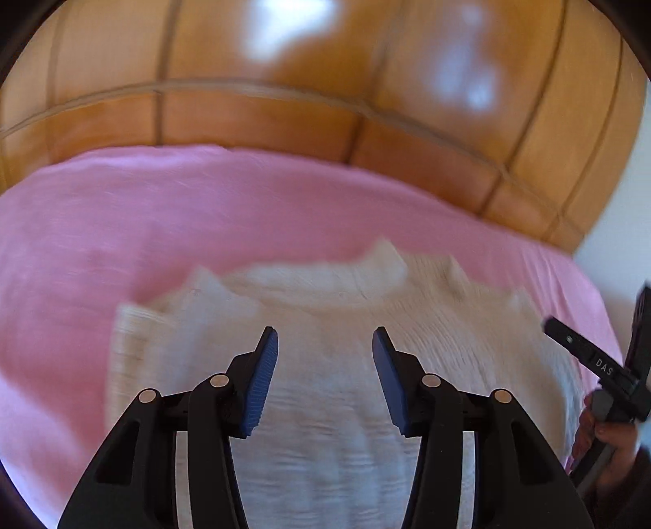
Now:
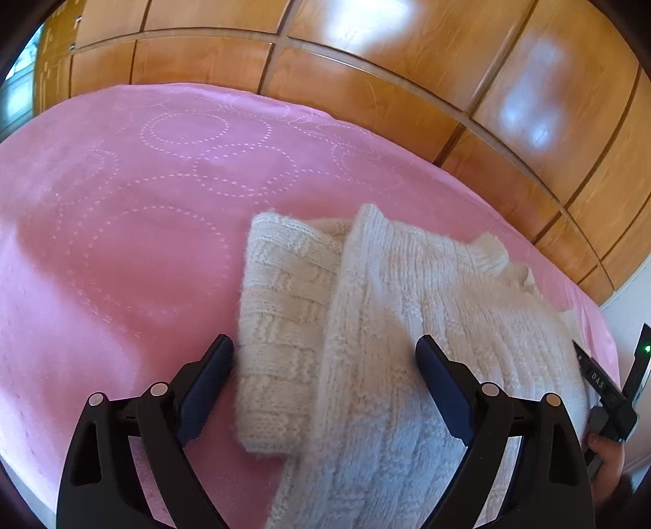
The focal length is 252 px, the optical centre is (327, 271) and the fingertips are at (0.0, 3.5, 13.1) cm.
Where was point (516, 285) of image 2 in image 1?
[431, 290]
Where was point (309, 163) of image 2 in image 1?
[181, 223]
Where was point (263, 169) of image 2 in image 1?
[138, 245]
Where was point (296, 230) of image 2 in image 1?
[138, 316]
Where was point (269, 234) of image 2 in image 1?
[125, 323]
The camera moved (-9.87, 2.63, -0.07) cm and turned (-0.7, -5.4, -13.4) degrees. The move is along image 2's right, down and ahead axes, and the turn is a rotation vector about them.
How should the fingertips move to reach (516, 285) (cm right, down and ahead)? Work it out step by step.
Match in image 1: (431, 290)
Lens distortion: too large to triangulate
Estimated depth: about 23.1 cm
Right of the camera: about 21.9 cm
Down from the camera: about 1.5 cm
From the fingertips = (right, down, depth) - fingertips = (21.9, 1.5, 23.1) - (0.0, 3.5, 13.1) = (21.9, -2.0, 10.0) cm
Between the fingers? no
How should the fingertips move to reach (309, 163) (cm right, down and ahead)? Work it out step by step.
Match in image 1: (181, 223)
Lens distortion: too large to triangulate
Estimated depth: about 25.1 cm
Right of the camera: about -2.0 cm
Down from the camera: about -11.5 cm
From the fingertips = (right, down, depth) - fingertips = (-2.0, -11.5, 25.1) - (0.0, 3.5, 13.1) = (-2.0, -15.0, 12.0) cm
Between the fingers? no
